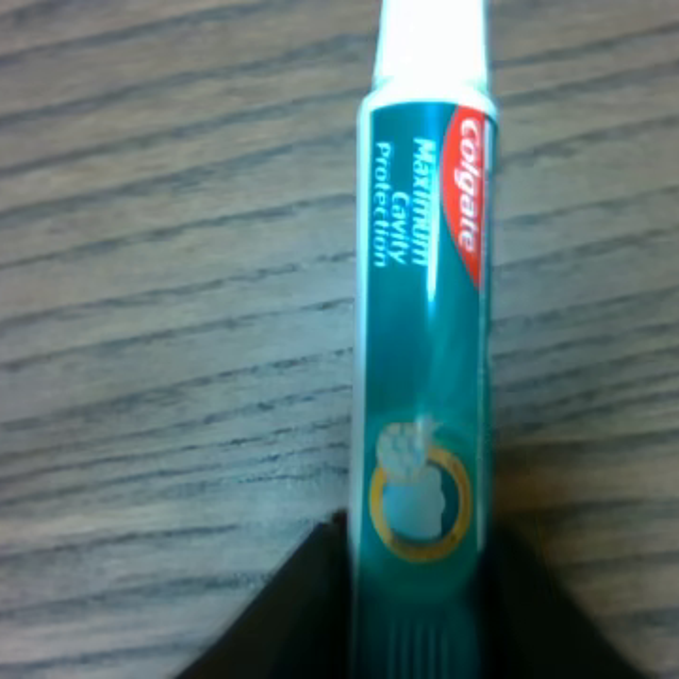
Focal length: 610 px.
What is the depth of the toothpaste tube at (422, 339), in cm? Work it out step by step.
Physical span ≈ 1.7 cm
Edges: (356, 338), (485, 340)
Span in the image = sqrt((485 - 356)^2 + (340 - 338)^2) = 129 px
Depth = focal length * physical span / span in the image = 610 * 1.7 / 129 = 8.0 cm
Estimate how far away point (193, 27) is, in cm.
11.3
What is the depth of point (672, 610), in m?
0.099
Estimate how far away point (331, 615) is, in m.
0.078
